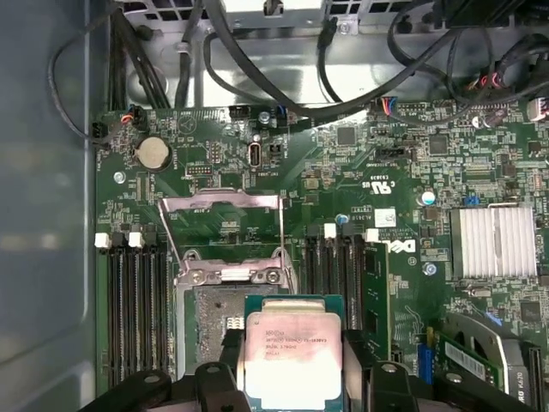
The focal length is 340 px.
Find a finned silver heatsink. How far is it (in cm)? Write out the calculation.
Pixel: (492, 238)
Opposite edges: (452, 244), (533, 242)
Size in the image = √((533 − 452)² + (244 − 242)²) = 81 px
True size ≈ 4.7 cm
Depth = focal length × true size / size in the image = 340 × 4.7 / 81 = 19.7 cm
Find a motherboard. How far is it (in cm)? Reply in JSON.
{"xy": [366, 208], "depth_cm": 21.4}
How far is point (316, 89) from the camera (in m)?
0.231
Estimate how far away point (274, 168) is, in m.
0.217
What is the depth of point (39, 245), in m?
0.171
